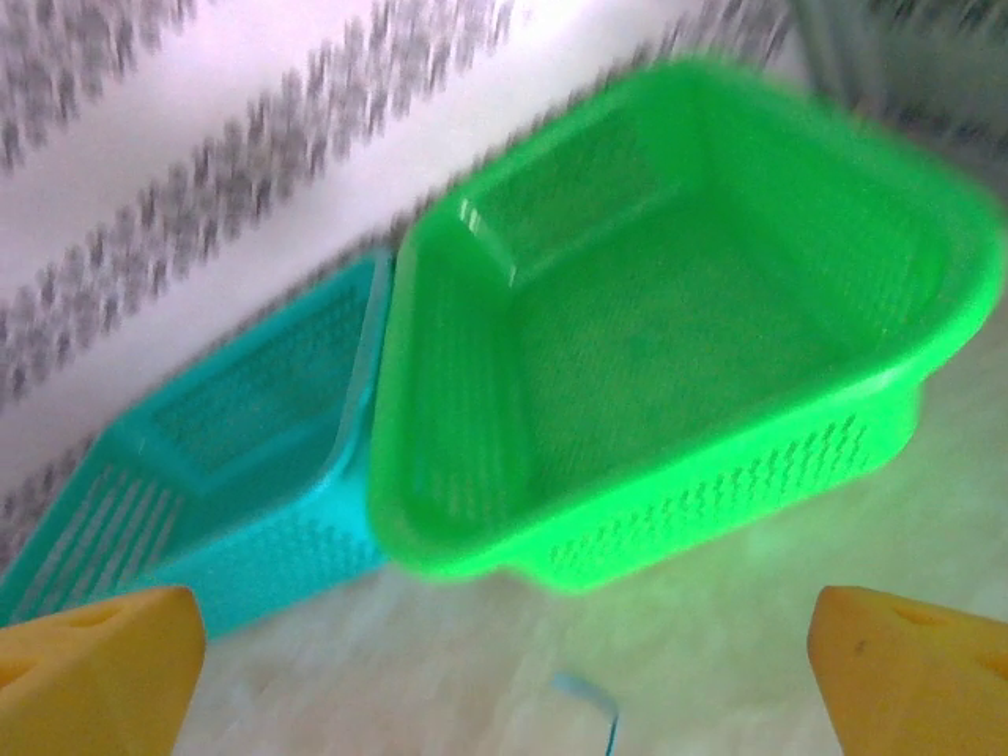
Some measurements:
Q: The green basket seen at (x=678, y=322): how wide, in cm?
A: 26.6 cm
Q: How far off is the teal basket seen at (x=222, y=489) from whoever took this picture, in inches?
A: Maybe 23.4 in.
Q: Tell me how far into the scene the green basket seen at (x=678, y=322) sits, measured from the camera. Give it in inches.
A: The green basket seen at (x=678, y=322) sits about 15.6 in away.
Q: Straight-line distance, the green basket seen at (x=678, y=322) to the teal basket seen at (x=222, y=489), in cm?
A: They're about 45.2 cm apart.
